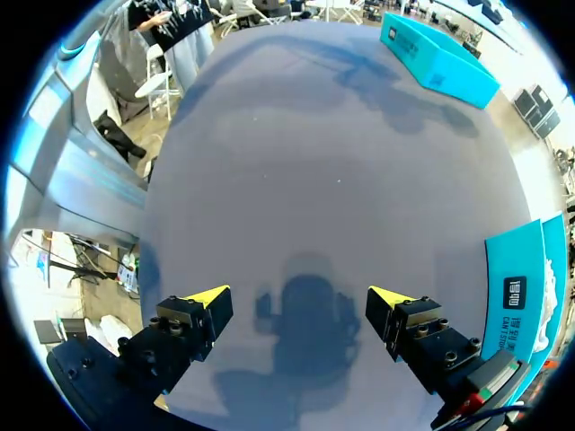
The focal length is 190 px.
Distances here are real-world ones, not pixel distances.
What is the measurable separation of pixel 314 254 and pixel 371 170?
154 mm

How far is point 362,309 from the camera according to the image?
218mm

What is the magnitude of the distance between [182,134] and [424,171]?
1.560 feet

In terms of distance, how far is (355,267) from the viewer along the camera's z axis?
0.766ft

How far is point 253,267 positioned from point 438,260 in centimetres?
27.2

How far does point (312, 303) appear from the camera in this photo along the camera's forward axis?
225mm

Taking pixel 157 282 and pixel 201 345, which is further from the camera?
pixel 157 282

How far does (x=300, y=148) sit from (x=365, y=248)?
7.06 inches

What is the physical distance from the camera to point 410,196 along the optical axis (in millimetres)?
254

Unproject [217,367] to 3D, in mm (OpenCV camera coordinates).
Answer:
(-124, 222, 201)

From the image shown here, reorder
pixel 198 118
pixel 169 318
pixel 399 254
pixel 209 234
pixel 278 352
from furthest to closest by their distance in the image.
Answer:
pixel 198 118
pixel 209 234
pixel 399 254
pixel 278 352
pixel 169 318

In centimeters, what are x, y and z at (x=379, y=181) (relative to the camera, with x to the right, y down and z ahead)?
(11.9, -5.9, 26.3)

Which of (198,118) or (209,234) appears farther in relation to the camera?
(198,118)

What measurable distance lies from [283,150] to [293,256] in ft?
0.540

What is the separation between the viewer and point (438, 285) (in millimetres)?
216

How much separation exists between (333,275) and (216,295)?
0.168 m

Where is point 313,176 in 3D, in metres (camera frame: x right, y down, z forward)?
(0.019, -0.065, 0.270)

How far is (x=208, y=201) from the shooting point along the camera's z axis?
269mm

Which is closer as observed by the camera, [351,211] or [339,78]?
[351,211]

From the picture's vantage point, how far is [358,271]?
23.2 cm

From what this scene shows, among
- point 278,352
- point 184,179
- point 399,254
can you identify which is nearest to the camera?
point 278,352

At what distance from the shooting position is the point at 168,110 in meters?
1.338

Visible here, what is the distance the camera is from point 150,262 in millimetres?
247
